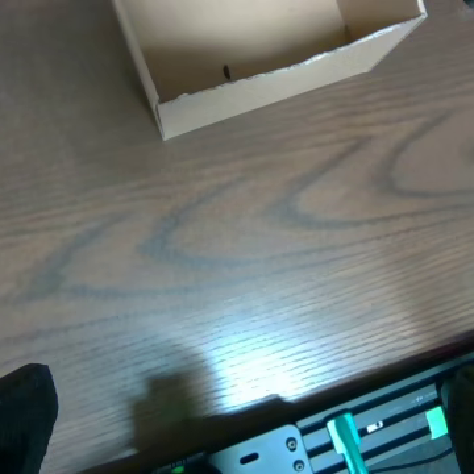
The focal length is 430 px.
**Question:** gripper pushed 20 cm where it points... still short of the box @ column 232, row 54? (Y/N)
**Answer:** Y

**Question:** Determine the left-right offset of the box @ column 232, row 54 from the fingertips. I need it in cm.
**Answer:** My estimate is 1.3 cm left.

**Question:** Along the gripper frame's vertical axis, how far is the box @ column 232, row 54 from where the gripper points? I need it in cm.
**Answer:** Go 5.3 cm up.

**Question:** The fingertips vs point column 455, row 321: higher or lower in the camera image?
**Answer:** The fingertips are lower in the camera image.

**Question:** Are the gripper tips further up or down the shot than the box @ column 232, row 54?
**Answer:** In the shot, the gripper tips appear further down.

